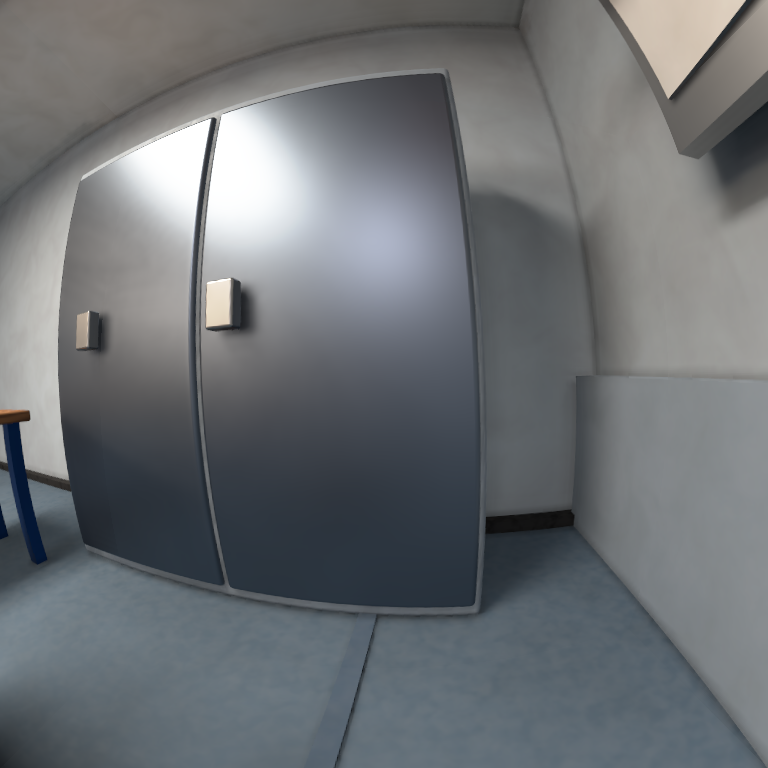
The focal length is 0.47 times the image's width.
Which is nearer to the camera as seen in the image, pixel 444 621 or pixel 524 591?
pixel 444 621

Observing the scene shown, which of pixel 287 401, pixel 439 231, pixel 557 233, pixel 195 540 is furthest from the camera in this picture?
pixel 557 233

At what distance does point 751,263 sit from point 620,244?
75.4 centimetres

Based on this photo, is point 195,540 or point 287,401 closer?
point 287,401

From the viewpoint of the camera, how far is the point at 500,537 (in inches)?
61.19

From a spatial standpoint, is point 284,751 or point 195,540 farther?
point 195,540

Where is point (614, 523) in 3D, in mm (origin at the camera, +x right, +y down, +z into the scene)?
(890, 538, 1128)

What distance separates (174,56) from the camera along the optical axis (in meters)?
1.564

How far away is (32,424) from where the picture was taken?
219.0 cm

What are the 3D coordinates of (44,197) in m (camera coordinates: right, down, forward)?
(-3.438, -1.889, 2.144)

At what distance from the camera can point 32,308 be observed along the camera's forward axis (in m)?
2.157

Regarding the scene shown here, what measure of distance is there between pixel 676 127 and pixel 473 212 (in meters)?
1.216

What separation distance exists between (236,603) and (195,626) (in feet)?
0.635

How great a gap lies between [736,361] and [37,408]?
4.319 meters

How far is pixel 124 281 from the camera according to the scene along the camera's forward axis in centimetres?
109.5

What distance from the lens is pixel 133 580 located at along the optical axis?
3.566 feet

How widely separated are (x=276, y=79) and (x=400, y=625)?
307.0 centimetres

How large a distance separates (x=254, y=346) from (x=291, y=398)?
0.194m

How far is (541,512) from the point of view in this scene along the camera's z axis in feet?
5.410

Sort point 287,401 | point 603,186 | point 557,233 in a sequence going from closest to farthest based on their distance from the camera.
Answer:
point 287,401
point 603,186
point 557,233

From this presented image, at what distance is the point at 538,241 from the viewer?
1.628 m

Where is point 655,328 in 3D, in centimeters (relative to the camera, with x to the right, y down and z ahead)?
(99.1, -20.3, 105.2)

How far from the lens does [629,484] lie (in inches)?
41.16
